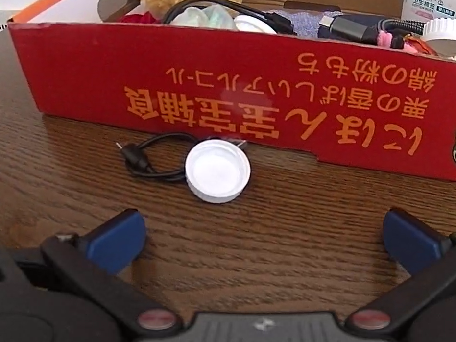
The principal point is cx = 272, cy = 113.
Prompt: What would the coordinates of the white lid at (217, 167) be in the camera's reference frame (x forward, y right, z up), in cm?
Response: 16.7, -2.3, -1.9

